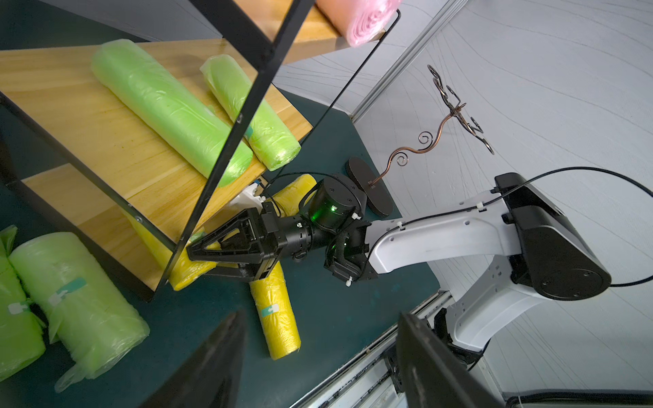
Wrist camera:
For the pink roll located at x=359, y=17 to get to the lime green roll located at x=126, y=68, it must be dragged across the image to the left.
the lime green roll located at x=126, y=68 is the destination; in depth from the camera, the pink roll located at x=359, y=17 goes farther
